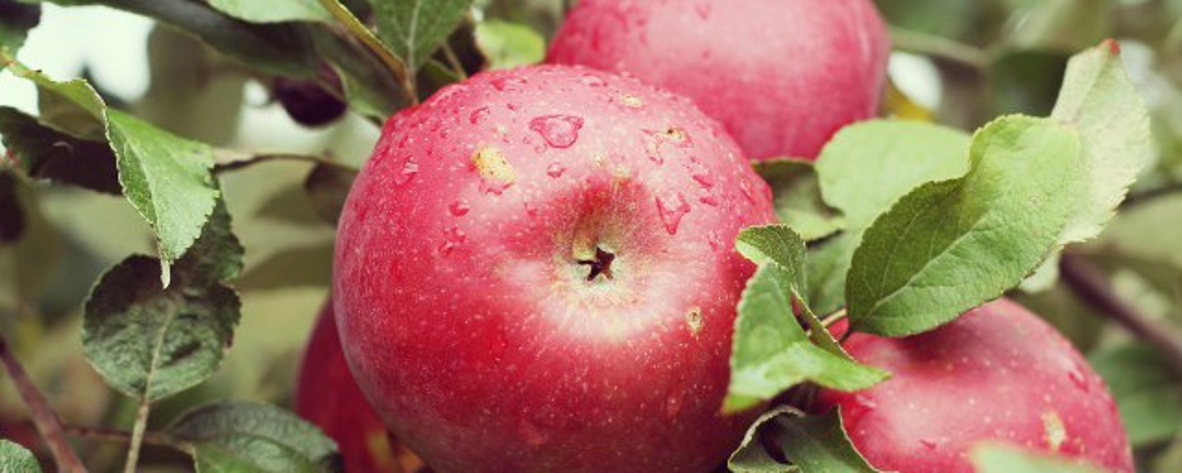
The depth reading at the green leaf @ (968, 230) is 36.4 cm.
